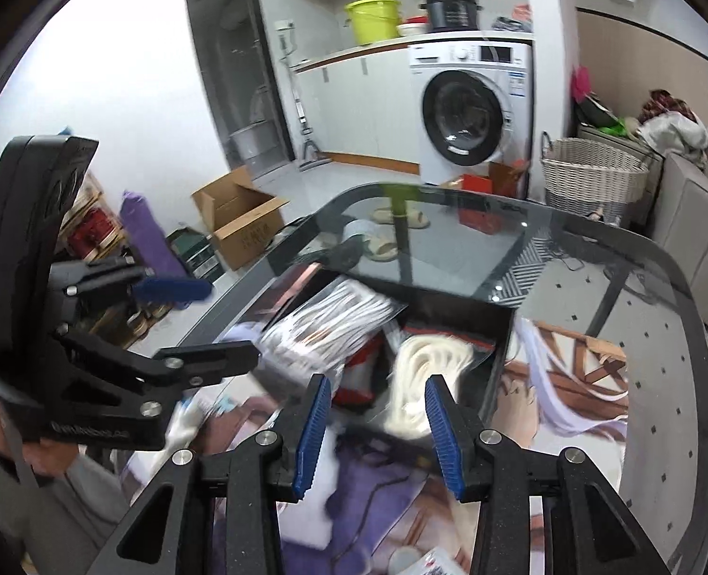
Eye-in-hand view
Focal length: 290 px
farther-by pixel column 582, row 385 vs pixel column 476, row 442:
121 millimetres
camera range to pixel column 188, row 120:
1088 millimetres
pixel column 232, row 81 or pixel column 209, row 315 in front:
pixel column 209, row 315
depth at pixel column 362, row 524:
156 millimetres
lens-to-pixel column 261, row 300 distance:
366 millimetres
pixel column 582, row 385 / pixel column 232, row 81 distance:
2628 millimetres
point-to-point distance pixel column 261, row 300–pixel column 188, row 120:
1315 millimetres
